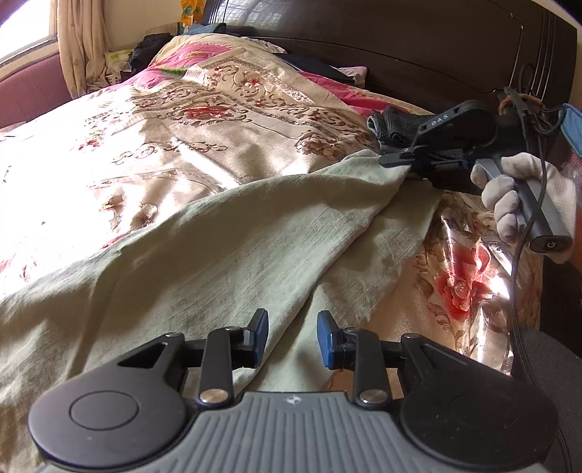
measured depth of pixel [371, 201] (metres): 0.254
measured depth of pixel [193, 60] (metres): 0.629
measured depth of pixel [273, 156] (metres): 0.388
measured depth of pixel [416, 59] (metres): 0.605
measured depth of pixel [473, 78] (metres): 0.535
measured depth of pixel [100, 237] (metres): 0.234
